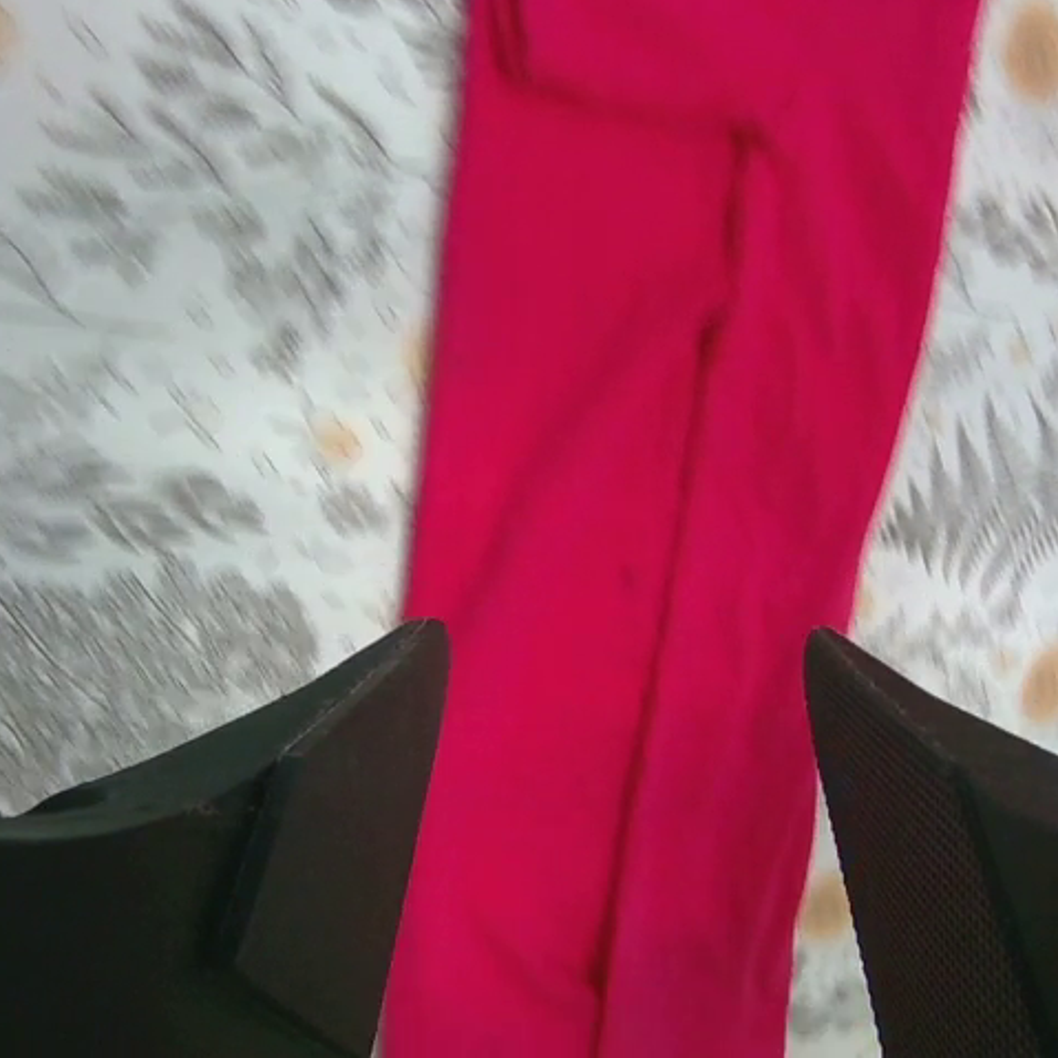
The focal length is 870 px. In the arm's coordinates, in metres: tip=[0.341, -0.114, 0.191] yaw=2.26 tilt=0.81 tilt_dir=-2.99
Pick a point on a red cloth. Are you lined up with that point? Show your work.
Red cloth: at (694, 230)
Where the gripper would land if lowered straight down: (389, 496)
Offset right in the image ~ 0.111 m
Offset up in the image ~ 0.092 m
Image right, in the arm's axes = (cos(yaw), sin(yaw)) = (cos(2.26), sin(2.26)) = (-0.636, 0.772)
Image up, in the arm's axes = (-sin(yaw), cos(yaw)) = (-0.772, -0.636)
Move = offset right * image right + offset up * image up = 0.111 * (-0.636, 0.772) + 0.092 * (-0.772, -0.636) = (-0.142, 0.027) m
New position = tip + move = (0.341, -0.114) + (-0.142, 0.027) = (0.199, -0.087) m
Distance to move = sqrt((-0.142)**2 + 0.027**2) = 0.145 m
Lined up (within 0.02 m)? 0.145 >= 0.02, so no
